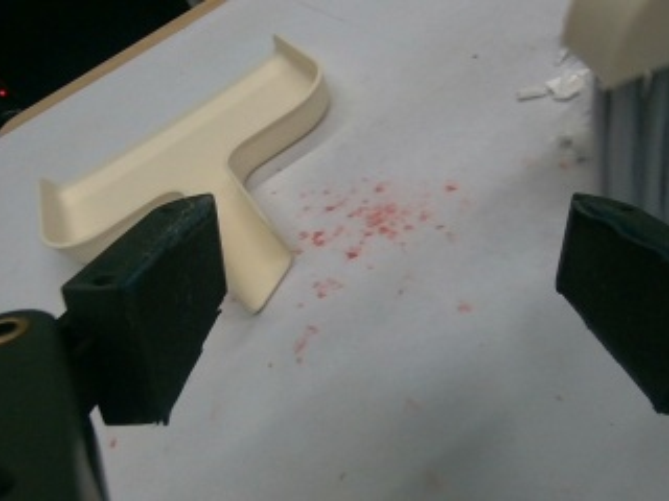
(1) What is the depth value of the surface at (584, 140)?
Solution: The surface at (584, 140) sits 0.179 m from the camera.
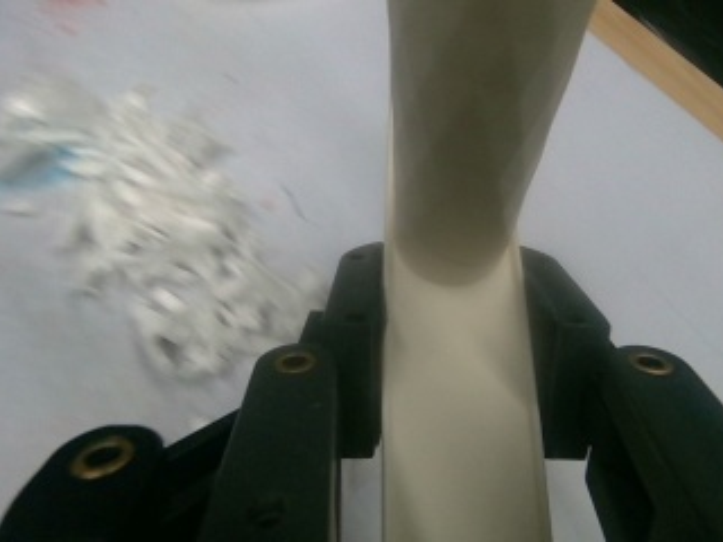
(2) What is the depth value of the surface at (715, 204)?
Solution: The surface at (715, 204) sits 0.292 m from the camera.
